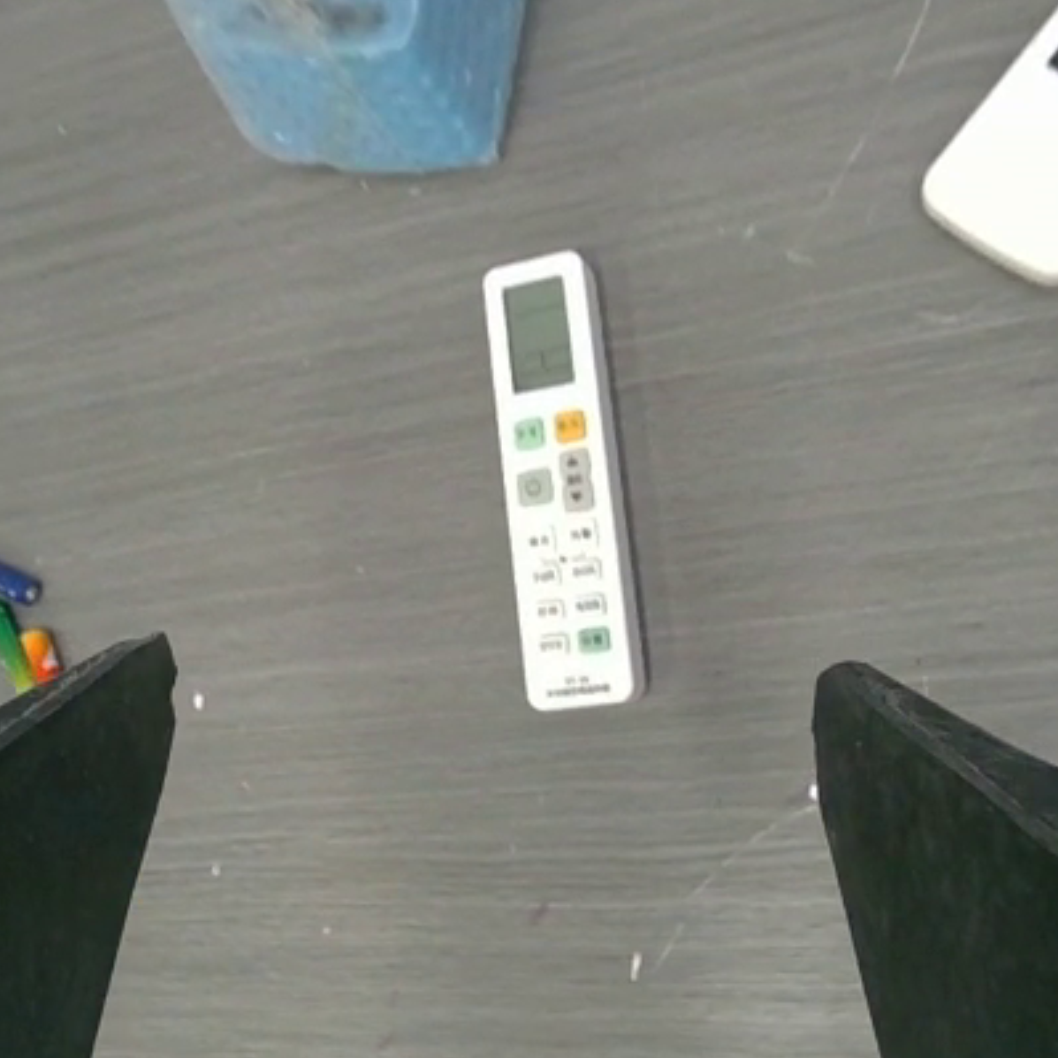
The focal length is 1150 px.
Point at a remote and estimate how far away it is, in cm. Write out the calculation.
Position in the image: (576, 619)
Edges: (539, 257), (588, 706)
Size in pixels = sqrt((588 - 539)^2 + (706 - 257)^2) = 452 px
True size: about 14.9 cm
Depth = focal length * true size / size in pixels = 1150 * 14.9 / 452 = 37.9 cm
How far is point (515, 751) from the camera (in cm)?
38.7
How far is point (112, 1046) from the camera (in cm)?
42.8
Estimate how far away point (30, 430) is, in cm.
47.4
